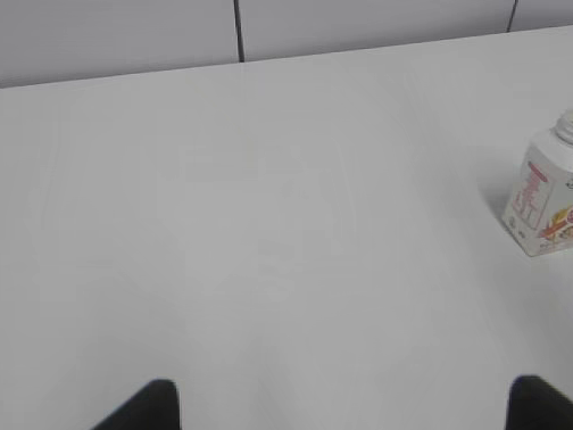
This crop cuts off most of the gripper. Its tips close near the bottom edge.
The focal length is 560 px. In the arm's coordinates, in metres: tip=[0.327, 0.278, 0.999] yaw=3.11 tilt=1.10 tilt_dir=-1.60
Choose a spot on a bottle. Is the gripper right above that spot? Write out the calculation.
Bottle: pixel (570, 164)
Going straight down, the gripper lands: below the image
Error right in the image: about 0.161 m
Error up in the image: about 0.258 m
Image right, in the arm's axes = (cos(yaw), sin(yaw)) = (cos(3.11), sin(3.11)) = (-1.000, 0.032)
Image up, in the arm's axes = (-sin(yaw), cos(yaw)) = (-0.032, -1.000)
Move = error right * image right + error up * image up = 0.161 * (-1.000, 0.032) + 0.258 * (-0.032, -1.000) = (-0.169, -0.253) m
Goal = tip + move = (0.327, 0.278) + (-0.169, -0.253) = (0.158, 0.025) m
Length of the move = sqrt((-0.169)^2 + (-0.253)^2) = 0.304 m
Lined up (within 0.02 m)? 0.304 >= 0.02, so no
